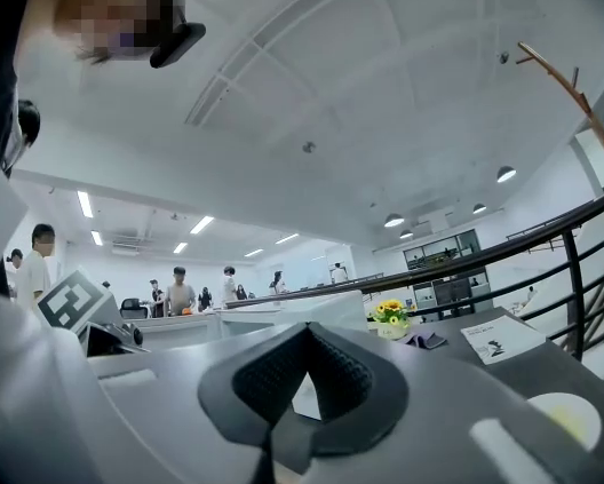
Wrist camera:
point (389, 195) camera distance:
4.25m
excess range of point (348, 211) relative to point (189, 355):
4.60m
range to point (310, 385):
0.29m
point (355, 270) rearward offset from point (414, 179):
1.37m
